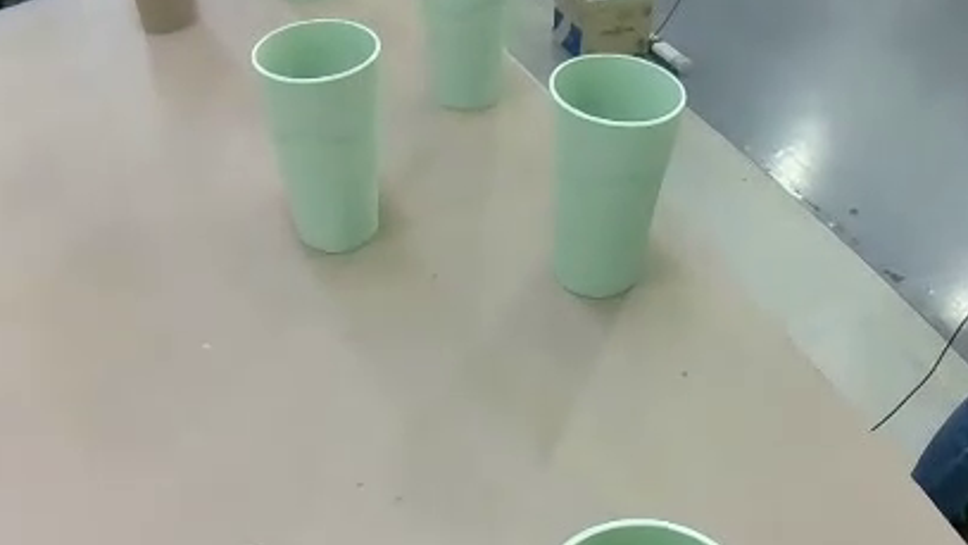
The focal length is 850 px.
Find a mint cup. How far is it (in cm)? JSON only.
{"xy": [312, 96], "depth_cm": 53.7}
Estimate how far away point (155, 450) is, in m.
0.526
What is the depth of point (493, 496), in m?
0.510
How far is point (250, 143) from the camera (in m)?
0.752
